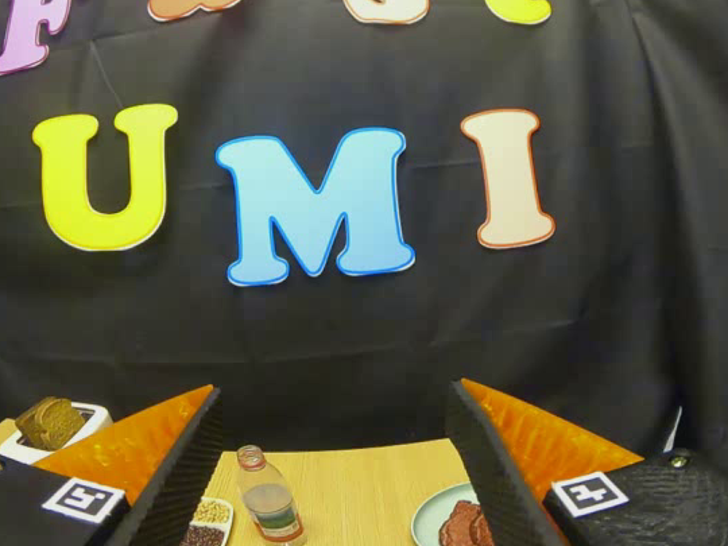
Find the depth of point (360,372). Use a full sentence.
Point (360,372) is at a depth of 0.820 m.
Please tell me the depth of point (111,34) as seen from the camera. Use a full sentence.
Point (111,34) is at a depth of 0.643 m.
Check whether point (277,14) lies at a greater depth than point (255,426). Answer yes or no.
No.
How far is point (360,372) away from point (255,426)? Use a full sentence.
Between point (360,372) and point (255,426), the distance is 0.253 m.
